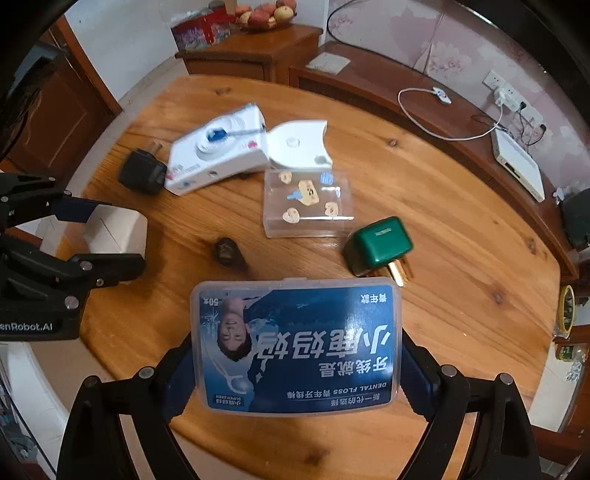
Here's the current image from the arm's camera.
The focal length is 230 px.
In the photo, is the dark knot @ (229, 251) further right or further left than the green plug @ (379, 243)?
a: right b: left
b

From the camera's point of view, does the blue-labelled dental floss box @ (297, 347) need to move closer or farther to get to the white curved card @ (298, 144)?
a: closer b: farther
b

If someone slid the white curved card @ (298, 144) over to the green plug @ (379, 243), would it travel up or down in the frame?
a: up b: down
b

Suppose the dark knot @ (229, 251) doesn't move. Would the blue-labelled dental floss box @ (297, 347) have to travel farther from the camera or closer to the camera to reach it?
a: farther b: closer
a

